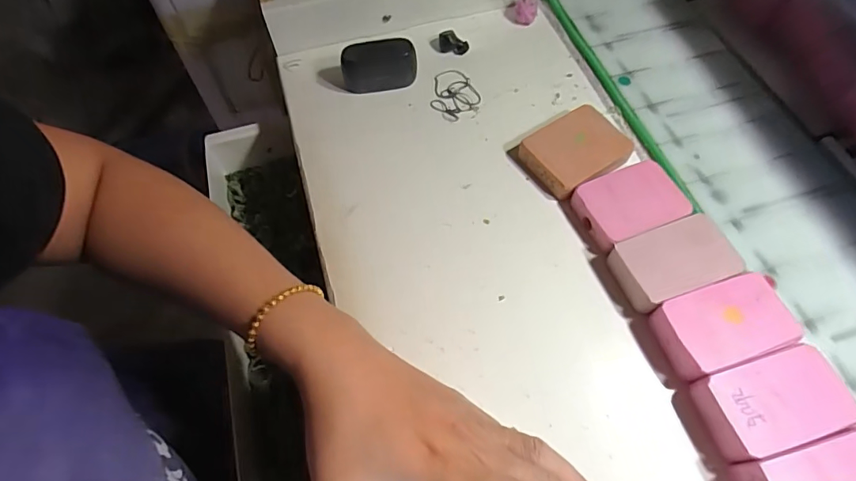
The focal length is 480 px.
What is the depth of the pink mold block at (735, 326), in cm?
28.7
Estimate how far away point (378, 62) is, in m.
0.393
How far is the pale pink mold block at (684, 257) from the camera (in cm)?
30.9
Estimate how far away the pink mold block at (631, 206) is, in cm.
33.2
